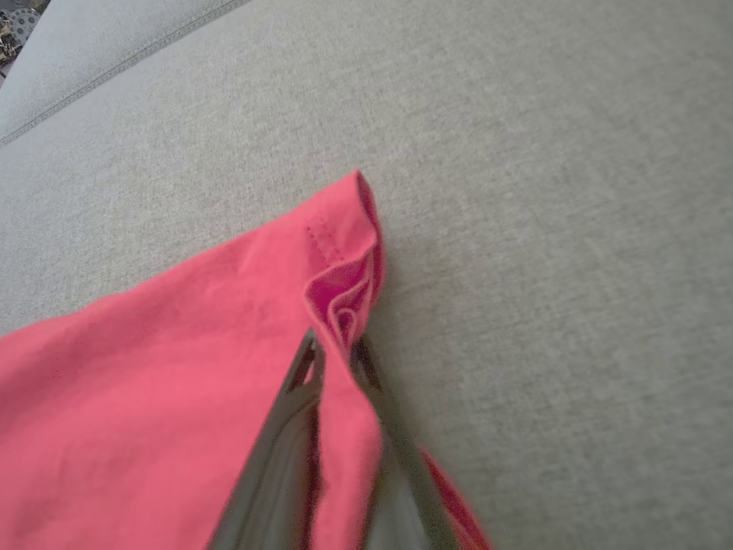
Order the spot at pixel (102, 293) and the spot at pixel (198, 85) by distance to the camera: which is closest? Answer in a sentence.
Pretty sure it's the spot at pixel (102, 293).
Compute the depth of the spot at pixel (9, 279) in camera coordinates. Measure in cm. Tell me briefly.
Roughly 17.3 cm from the viewpoint.
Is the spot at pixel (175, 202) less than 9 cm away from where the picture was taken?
nope
